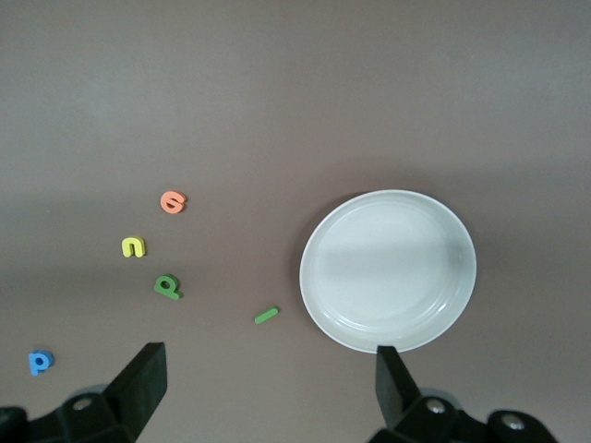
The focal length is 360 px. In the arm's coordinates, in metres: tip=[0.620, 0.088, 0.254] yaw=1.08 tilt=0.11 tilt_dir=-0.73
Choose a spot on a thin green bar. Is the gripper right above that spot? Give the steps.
Thin green bar: pixel (270, 313)
Where the gripper would land: (291, 225)
Gap right in the image ≈ -0.028 m
Gap up in the image ≈ -0.109 m
Image right, in the arm's axes = (cos(yaw), sin(yaw)) = (cos(1.08), sin(1.08)) = (0.471, 0.882)
Image up, in the arm's axes = (-sin(yaw), cos(yaw)) = (-0.882, 0.471)
Move = gap right * image right + gap up * image up = -0.028 * (0.471, 0.882) + (-0.109) * (-0.882, 0.471) = (0.083, -0.076) m
Target = tip + move = (0.620, 0.088) + (0.083, -0.076) = (0.703, 0.012) m
Length of the move = sqrt(0.083^2 + (-0.076)^2) = 0.113 m
Lined up (within 0.02 m)? 0.113 >= 0.02, so no
